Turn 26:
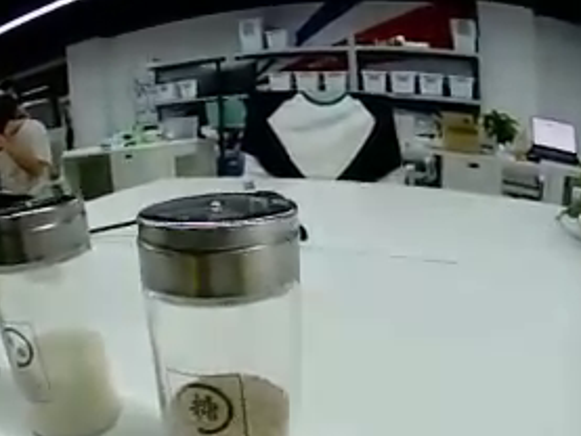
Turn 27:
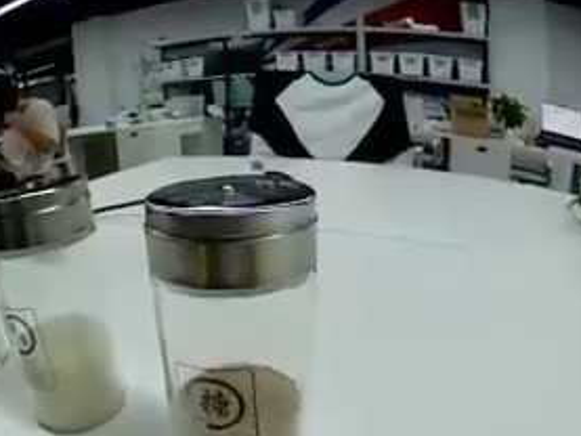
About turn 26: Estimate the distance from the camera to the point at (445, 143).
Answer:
2.7m.
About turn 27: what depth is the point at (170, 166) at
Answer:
1.0m.
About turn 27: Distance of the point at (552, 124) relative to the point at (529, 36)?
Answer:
2.2m.
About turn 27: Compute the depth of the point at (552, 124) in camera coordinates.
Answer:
2.7m.
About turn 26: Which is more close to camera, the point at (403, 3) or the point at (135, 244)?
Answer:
The point at (135, 244).
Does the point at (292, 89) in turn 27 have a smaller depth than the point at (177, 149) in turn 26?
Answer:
Yes.
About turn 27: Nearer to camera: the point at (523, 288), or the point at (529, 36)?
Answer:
The point at (523, 288).
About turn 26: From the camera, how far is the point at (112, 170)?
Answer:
3.4m.
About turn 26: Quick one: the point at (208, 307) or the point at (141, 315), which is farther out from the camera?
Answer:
The point at (141, 315).
